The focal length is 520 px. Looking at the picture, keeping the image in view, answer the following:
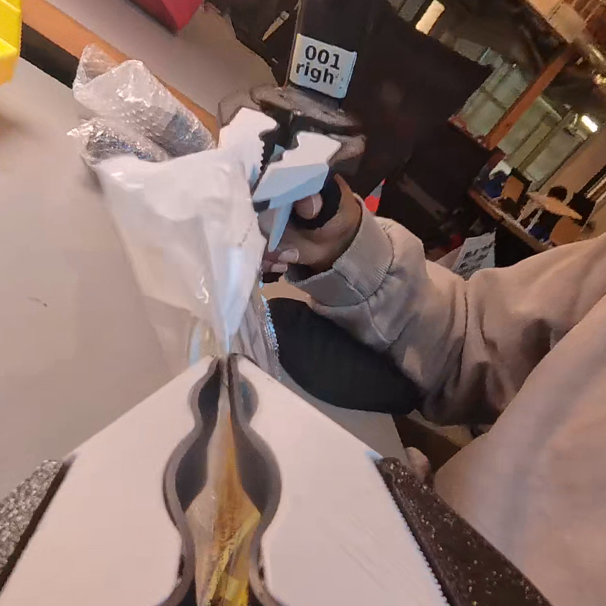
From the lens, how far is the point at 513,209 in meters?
4.843

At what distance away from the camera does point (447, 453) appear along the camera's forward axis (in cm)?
63.5

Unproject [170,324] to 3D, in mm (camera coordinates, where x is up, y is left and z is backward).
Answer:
(-9, 41, -156)

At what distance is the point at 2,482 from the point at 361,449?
17.7cm

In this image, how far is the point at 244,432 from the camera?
4.28 inches

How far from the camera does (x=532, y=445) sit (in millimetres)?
385

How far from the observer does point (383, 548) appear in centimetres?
7.5

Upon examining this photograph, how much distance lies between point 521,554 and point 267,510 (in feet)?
1.019

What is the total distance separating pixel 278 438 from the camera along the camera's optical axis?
0.099 metres

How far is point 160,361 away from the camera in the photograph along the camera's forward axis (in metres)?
0.336

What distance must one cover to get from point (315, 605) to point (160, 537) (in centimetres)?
2.6

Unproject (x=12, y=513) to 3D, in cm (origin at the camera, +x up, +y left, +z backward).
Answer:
(-3.4, 4.7, -7.3)

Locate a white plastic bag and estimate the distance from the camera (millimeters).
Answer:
[185, 226], 154 millimeters

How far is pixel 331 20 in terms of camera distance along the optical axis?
36.0 cm
